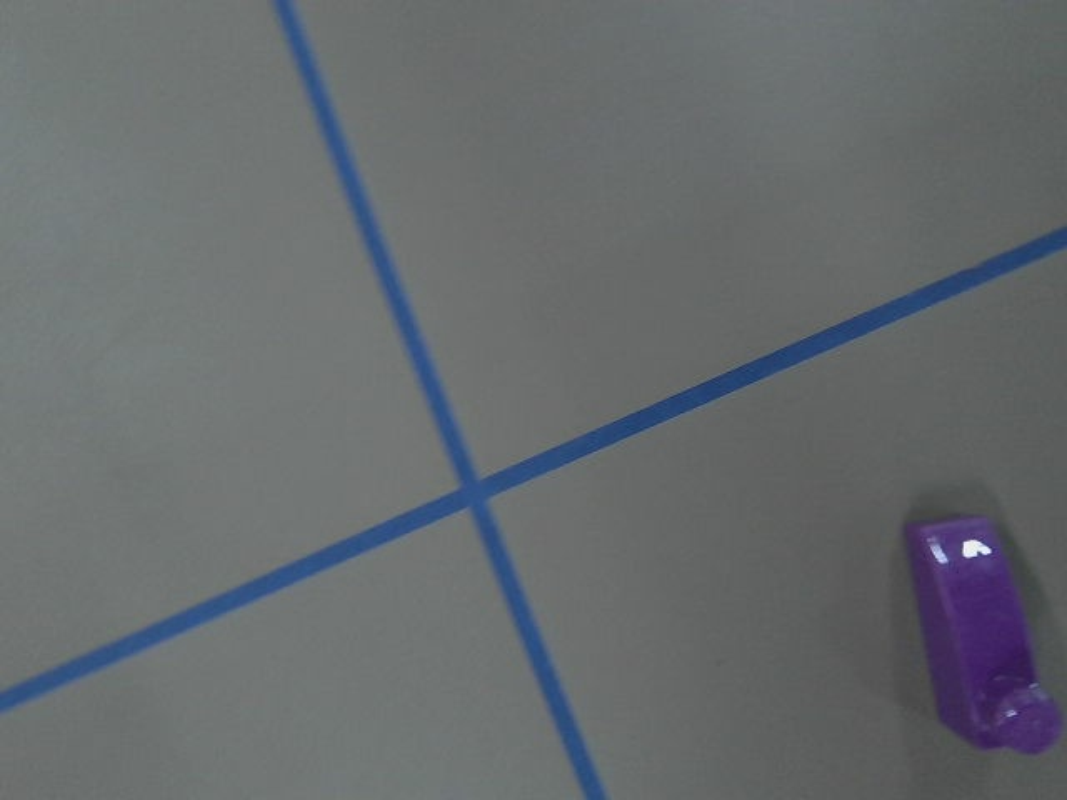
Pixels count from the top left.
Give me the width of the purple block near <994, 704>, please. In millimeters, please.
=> 45 mm.
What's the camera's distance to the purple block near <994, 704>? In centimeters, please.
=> 32.9 cm.
